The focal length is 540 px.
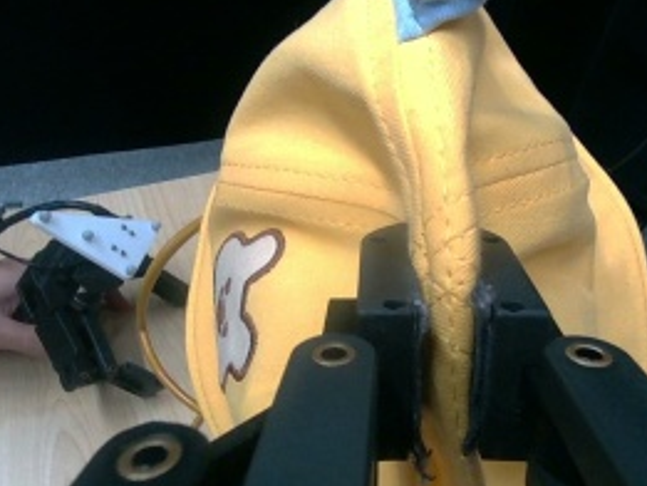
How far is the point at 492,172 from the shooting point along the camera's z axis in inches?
4.63

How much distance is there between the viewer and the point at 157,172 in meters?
1.533

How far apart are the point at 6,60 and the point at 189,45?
403mm

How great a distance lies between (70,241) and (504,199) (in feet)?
1.031

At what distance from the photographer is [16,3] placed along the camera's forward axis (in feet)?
3.971

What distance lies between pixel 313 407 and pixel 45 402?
441 mm

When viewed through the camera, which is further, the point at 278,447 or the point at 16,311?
the point at 16,311

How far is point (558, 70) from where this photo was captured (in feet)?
4.695

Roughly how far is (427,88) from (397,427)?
0.184ft

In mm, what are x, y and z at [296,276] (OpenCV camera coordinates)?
(-6, 8, 133)

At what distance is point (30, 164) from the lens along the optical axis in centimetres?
152.3

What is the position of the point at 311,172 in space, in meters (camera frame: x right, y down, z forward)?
(-0.003, -0.017, 0.130)

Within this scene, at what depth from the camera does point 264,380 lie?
0.130 metres

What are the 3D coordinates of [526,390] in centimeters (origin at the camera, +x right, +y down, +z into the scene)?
(2.9, 2.1, 7.5)

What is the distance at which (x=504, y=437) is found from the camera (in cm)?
7.9

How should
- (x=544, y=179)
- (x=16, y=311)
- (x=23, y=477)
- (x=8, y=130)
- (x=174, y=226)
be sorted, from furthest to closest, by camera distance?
(x=8, y=130), (x=174, y=226), (x=16, y=311), (x=23, y=477), (x=544, y=179)

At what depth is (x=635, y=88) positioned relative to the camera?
1.286 m

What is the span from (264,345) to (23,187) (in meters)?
1.538

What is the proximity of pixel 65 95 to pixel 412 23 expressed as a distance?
148.0 centimetres

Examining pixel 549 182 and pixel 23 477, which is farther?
pixel 23 477

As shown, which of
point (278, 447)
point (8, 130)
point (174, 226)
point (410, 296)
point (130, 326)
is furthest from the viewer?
point (8, 130)

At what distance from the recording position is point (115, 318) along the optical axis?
49.6 cm

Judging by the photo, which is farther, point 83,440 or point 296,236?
point 83,440
